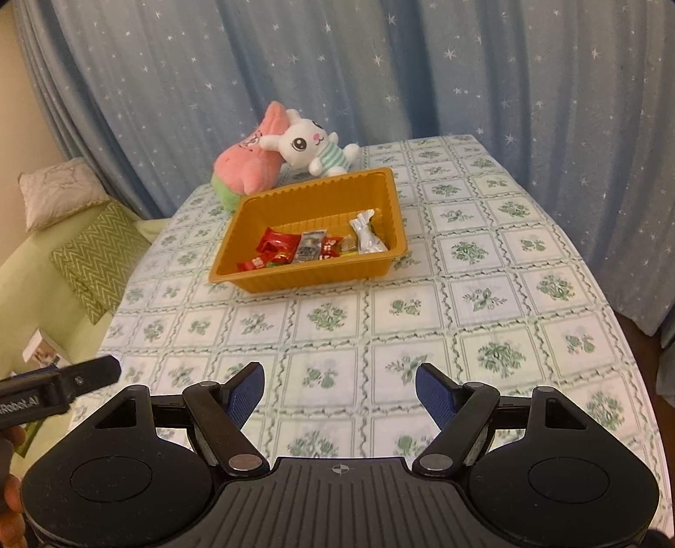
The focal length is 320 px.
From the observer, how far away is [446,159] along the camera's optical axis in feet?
2.16

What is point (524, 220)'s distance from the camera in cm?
45.5

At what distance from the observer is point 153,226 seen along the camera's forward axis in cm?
126.3

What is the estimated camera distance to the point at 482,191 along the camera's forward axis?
0.53 metres

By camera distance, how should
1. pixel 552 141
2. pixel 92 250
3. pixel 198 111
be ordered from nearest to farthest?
pixel 552 141
pixel 198 111
pixel 92 250

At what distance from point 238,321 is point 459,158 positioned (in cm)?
55.5

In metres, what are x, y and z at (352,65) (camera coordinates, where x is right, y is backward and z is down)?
(0.035, -0.698, -0.525)

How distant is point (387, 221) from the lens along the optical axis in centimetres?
48.1

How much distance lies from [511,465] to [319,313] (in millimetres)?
380

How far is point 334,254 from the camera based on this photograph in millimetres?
485

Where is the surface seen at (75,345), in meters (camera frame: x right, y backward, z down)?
(-1.110, -1.023, 0.283)

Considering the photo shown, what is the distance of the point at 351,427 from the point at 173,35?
3.783 ft

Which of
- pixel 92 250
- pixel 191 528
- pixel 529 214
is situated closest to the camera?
pixel 191 528

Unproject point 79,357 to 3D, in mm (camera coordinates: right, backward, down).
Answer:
(-1039, -972, 320)

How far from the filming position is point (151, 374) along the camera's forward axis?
41.0cm

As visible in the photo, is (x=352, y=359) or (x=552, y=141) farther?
(x=552, y=141)

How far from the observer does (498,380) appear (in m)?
0.29

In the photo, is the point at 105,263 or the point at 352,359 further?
the point at 105,263

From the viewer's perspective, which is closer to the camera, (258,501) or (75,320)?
(258,501)

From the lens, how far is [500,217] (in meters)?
0.47

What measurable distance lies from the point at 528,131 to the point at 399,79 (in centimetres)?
38.2

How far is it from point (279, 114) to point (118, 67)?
3.006ft

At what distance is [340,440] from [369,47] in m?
0.78
